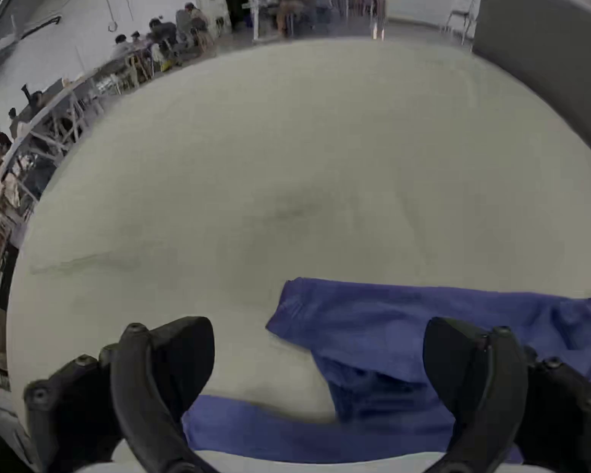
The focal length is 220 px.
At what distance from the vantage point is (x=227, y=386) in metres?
0.163

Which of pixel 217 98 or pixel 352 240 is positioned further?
pixel 217 98

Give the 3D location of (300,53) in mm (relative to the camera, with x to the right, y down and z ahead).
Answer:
(0, -589, 533)

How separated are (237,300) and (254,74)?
0.559m

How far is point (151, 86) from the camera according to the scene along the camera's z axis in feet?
2.182

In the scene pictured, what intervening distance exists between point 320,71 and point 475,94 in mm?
394

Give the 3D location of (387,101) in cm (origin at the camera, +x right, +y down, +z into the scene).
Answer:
(16.1, -24.0, 31.2)

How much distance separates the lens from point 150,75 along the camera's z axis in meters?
2.884

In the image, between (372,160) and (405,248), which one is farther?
(372,160)

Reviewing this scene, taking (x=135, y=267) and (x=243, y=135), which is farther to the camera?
(x=243, y=135)

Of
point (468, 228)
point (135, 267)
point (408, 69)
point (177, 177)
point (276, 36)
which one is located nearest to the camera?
point (468, 228)

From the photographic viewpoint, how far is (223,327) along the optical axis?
0.628 ft

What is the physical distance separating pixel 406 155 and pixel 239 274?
0.810 feet

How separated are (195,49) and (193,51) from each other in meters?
0.127

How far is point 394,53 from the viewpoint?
48.2cm

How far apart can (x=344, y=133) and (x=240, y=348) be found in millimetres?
291

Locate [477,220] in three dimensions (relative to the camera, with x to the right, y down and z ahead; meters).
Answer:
(0.205, -0.014, 0.187)

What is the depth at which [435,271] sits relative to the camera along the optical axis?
175mm

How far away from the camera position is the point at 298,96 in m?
0.356

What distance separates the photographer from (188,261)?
8.81 inches

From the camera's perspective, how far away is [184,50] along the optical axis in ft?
8.653

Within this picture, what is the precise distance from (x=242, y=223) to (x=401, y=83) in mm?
443

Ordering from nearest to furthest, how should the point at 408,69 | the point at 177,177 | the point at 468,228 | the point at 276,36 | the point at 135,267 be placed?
the point at 468,228 → the point at 135,267 → the point at 177,177 → the point at 408,69 → the point at 276,36
